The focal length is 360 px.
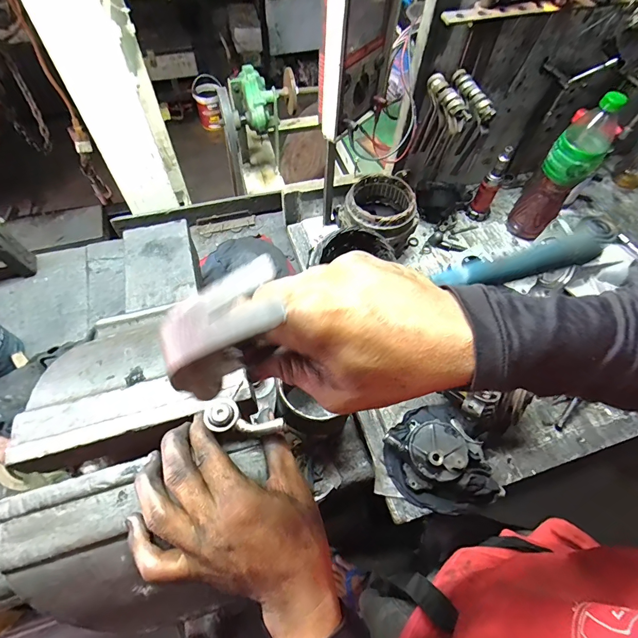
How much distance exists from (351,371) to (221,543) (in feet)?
0.52

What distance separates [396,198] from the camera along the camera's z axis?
2.270ft

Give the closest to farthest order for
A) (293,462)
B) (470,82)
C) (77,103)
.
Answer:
(293,462) < (470,82) < (77,103)

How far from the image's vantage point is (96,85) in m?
0.63

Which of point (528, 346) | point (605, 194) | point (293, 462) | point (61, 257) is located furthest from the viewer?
point (605, 194)

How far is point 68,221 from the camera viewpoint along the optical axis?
1010 millimetres

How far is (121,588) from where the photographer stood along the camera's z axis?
0.887 ft

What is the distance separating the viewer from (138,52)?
84.1 cm

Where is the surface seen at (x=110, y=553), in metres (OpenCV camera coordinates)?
(-0.152, 0.171, 0.264)

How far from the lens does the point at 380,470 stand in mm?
526

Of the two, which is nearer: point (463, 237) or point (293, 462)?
point (293, 462)

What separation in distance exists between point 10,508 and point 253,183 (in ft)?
2.93

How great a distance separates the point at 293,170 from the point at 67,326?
58.78 inches

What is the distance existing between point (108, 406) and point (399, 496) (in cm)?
39.3

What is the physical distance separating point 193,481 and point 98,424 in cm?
11.6

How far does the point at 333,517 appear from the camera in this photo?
1.25 metres

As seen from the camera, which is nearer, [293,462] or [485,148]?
[293,462]

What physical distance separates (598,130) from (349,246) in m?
0.46

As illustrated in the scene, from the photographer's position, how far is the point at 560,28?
57.4 cm

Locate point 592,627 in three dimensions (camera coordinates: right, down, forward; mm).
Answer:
(191, 216, 254)

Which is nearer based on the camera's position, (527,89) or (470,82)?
(470,82)

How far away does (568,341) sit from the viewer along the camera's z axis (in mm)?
187

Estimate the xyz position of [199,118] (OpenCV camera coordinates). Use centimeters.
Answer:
(-80.7, -135.2, 244.7)
